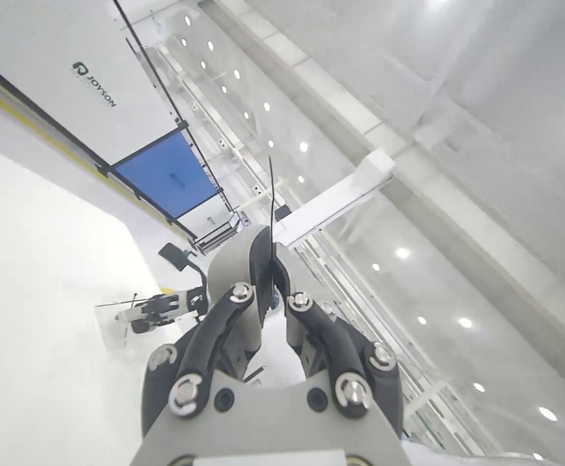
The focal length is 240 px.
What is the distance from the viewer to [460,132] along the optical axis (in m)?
2.178

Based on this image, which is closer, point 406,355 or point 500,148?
point 500,148

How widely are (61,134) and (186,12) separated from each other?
4.709m

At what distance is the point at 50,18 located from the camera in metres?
1.300

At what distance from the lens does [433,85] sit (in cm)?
215.5

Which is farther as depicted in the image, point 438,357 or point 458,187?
point 438,357

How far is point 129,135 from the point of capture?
218.8cm

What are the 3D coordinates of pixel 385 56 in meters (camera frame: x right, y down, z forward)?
(1.057, -1.825, 2.402)

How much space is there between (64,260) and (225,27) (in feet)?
19.094

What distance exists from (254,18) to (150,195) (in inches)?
127.02

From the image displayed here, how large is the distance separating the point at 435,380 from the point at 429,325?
129.1 cm

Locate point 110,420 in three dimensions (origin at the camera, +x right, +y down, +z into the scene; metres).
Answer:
(-0.233, 0.254, 0.270)

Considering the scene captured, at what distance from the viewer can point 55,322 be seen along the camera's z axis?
287mm

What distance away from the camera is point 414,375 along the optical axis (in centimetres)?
437.8

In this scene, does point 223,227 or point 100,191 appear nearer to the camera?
point 100,191

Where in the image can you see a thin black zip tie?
(272, 211)

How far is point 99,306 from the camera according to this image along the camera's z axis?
0.386 m

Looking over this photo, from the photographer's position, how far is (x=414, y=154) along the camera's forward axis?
8.676 ft
